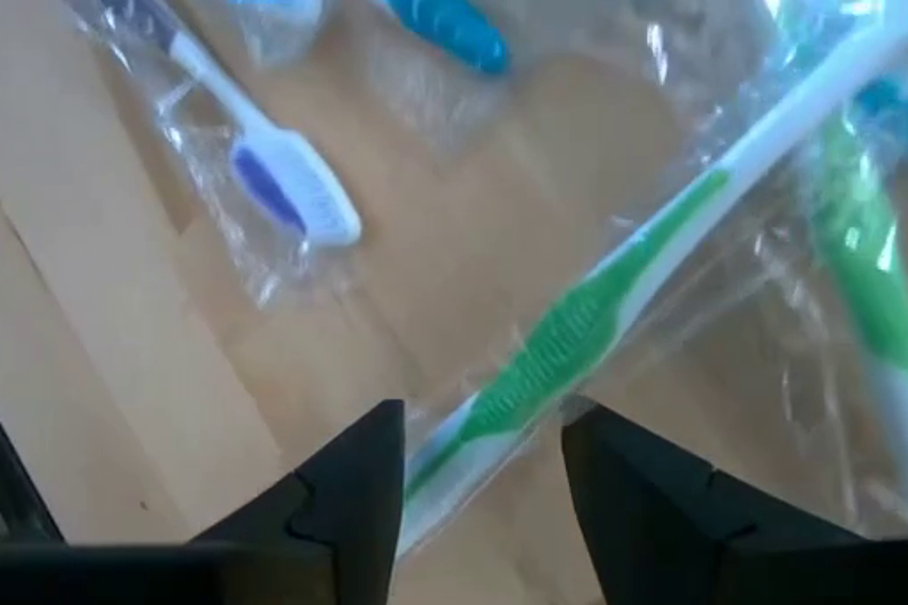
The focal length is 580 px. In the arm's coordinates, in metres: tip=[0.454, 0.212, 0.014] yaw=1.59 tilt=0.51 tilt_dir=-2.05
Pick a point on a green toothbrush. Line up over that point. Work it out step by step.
Green toothbrush: at (559, 346)
Spot straight below the gripper: (502, 411)
Offset right in the image ~ 0.011 m
Offset up in the image ~ 0.014 m
Image right, in the arm's axes = (cos(yaw), sin(yaw)) = (cos(1.59), sin(1.59)) = (-0.019, 1.000)
Image up, in the arm's axes = (-sin(yaw), cos(yaw)) = (-1.000, -0.019)
Move = offset right * image right + offset up * image up = 0.011 * (-0.019, 1.000) + 0.014 * (-1.000, -0.019) = (-0.014, 0.011) m
New position = tip + move = (0.454, 0.212) + (-0.014, 0.011) = (0.440, 0.223) m
Distance to move = sqrt((-0.014)**2 + 0.011**2) = 0.018 m
Lined up before the move (within 0.02 m)? 0.018 < 0.02, so yes
